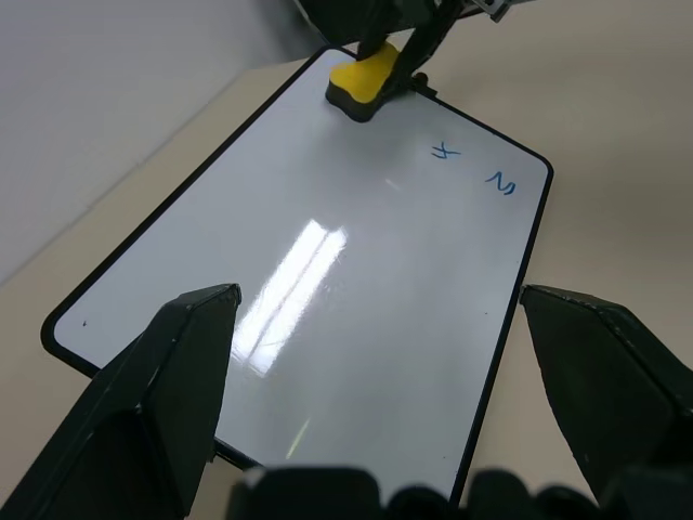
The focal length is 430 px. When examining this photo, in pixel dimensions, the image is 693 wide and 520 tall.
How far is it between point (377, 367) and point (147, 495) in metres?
0.163

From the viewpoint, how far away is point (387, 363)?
0.730 ft

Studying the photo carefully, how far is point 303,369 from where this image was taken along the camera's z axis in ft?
0.688

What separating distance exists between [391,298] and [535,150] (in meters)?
0.196

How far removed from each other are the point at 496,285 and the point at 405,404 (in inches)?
3.91

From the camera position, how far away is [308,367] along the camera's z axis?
0.691ft

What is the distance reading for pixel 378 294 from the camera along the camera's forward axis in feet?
0.789

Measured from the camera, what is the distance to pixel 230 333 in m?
0.098

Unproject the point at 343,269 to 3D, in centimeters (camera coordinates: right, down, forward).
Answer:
(-0.1, 0.4, 24.1)

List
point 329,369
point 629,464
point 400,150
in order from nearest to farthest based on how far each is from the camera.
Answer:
point 629,464 → point 329,369 → point 400,150

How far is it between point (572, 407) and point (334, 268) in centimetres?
16.8

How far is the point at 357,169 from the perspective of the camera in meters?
0.279

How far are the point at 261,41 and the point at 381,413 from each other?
2.676 feet

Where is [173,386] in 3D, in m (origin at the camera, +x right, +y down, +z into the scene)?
(-0.027, 0.019, 0.066)

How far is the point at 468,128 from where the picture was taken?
32.5cm

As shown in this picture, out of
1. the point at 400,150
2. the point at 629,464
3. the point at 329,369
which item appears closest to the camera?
the point at 629,464

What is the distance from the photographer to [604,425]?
72mm

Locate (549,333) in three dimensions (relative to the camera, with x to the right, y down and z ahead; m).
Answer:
(0.043, 0.015, 0.091)

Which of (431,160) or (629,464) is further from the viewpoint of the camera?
(431,160)

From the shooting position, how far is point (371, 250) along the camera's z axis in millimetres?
253

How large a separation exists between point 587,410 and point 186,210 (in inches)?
8.06

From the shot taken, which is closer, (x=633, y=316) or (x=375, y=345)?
(x=633, y=316)
